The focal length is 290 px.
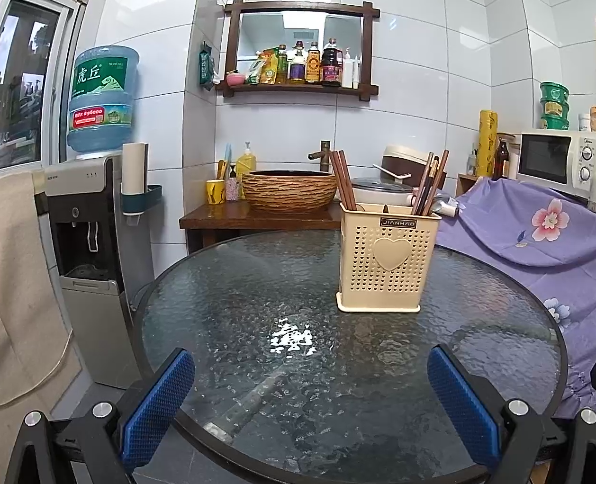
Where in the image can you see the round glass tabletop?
[265, 325]

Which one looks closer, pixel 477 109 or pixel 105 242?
pixel 105 242

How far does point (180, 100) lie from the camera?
3.067 ft

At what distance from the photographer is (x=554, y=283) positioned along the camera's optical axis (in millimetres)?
593

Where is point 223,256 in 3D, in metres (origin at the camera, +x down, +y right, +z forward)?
(0.031, -0.169, 0.648)

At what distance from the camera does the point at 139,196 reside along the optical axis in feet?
2.74

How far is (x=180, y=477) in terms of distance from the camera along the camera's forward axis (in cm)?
68.2

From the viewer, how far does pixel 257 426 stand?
0.744 ft

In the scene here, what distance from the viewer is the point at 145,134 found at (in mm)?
968

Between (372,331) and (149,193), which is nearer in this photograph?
(372,331)

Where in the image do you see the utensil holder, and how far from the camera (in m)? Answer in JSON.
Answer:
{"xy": [386, 261], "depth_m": 0.400}

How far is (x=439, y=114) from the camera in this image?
130.2 centimetres

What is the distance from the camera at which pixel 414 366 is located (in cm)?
30.5

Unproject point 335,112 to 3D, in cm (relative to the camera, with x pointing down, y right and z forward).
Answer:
(-63.7, 17.5, 132.4)

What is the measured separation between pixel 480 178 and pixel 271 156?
1.02 metres

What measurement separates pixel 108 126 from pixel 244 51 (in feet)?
2.69

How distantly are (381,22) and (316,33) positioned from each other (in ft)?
1.15

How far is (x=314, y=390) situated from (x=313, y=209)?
86.0cm

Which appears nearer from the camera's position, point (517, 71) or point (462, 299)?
point (462, 299)
